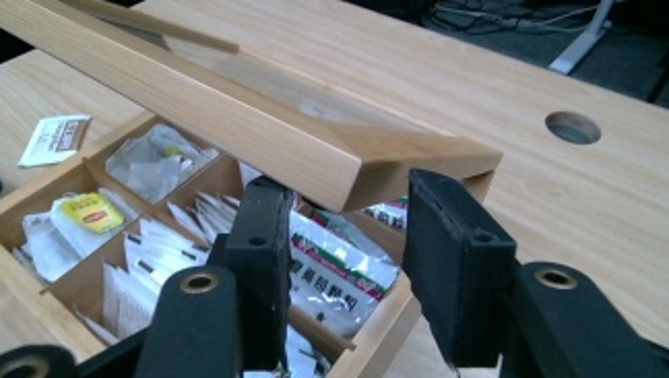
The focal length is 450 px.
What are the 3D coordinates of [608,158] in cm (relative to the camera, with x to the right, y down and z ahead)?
(24.2, -2.8, 40.8)

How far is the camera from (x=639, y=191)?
38.2 centimetres

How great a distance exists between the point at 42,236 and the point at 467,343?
265 millimetres

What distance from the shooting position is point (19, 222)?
0.26 metres

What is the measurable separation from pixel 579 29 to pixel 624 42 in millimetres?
178

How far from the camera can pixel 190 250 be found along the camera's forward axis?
0.24 m

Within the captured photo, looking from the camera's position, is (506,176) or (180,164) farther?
(506,176)

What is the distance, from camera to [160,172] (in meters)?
0.28

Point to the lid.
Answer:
(184, 89)

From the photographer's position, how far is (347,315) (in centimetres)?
22.2

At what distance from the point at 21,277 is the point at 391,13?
1.80 m

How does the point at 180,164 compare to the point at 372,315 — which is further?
the point at 180,164

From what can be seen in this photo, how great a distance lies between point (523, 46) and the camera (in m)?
1.86

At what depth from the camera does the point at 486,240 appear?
7.4 centimetres

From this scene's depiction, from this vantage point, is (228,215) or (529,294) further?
(228,215)

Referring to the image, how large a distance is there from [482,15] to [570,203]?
6.228 feet

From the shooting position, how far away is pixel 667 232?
1.159ft

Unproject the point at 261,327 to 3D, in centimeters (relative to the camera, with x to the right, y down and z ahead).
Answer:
(-1.2, 2.3, 7.5)
